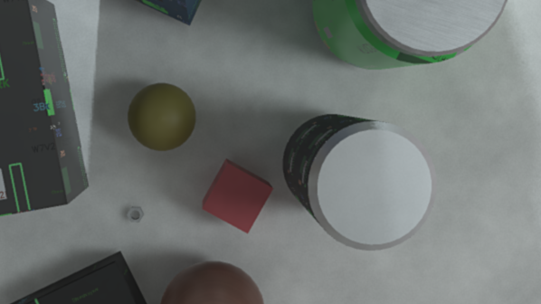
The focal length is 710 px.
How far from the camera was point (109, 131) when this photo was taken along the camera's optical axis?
0.463m

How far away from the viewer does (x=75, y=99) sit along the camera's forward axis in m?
0.459

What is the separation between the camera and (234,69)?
0.468 meters

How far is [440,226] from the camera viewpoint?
1.608ft

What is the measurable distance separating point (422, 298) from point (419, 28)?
0.715 feet

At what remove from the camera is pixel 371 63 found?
42.5 centimetres

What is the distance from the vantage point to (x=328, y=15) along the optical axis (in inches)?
16.32

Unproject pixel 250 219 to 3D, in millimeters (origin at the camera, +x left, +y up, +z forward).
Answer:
(13, -42, 444)

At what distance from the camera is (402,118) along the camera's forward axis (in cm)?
48.1

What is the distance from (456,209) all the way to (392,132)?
0.157 m

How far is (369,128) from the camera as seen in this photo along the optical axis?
1.168 ft

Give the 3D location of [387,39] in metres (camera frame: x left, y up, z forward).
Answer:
(-0.057, 0.055, 0.350)
